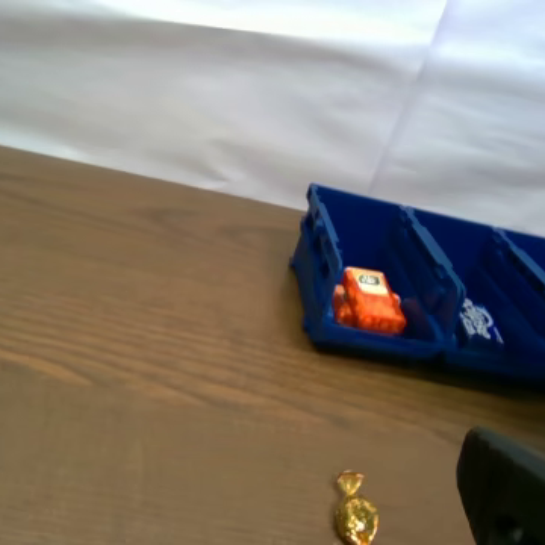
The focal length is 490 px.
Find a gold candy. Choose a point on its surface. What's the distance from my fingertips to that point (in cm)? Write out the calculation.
Where the fingertips would meet: pixel (213, 455), depth ≈ 9.6 cm
Gold candy: pixel (355, 515), depth ≈ 26.9 cm
Forward = object depth - fingertip depth = 26.9 - 9.6 = 17.3 cm
Right of the fingertips ≈ 7.9 cm
Down from the fingertips ≈ 9.7 cm
Total distance = √(forward² + right² + down²) = √(17.3² + 7.9² + 9.7²) = 21.3 cm
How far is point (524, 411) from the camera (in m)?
0.393
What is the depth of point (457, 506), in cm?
29.8
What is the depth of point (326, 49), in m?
0.552
